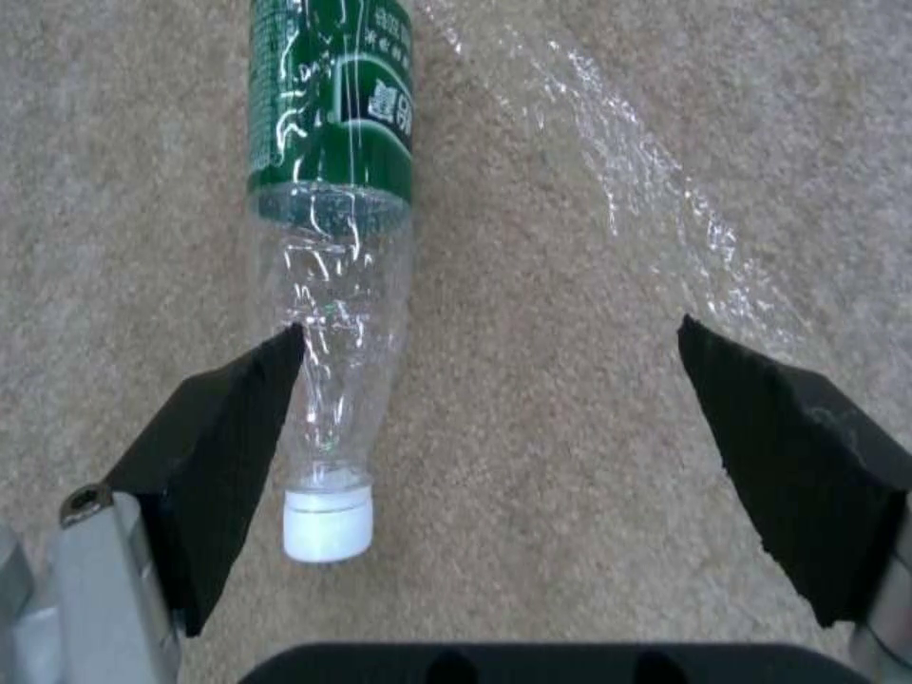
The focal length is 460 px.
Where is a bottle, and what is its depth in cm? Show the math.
Pixel: (332, 284)
Edges: (250, 280), (411, 282)
Size in pixels = √((411 - 250)² + (282 - 280)²) = 161 px
Actual size ≈ 5.6 cm
Depth = focal length · actual size / size in pixels = 460 · 5.6 / 161 = 16.0 cm
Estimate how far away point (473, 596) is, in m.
0.20
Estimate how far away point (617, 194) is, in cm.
21.1
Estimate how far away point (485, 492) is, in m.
0.20
